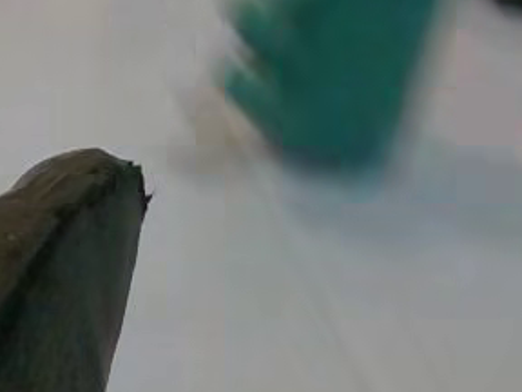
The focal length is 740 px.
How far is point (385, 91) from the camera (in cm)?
28.4
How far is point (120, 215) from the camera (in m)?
0.090
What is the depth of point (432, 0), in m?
0.273
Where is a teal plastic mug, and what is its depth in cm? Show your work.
Location: (334, 19)
Endpoints: (232, 3), (419, 64)
Size in the image = √((419 - 232)² + (64 - 3)²) = 197 px
Real size ≈ 7.4 cm
Distance from the camera = focal length × real size / size in the image = 740 × 7.4 / 197 = 27.8 cm
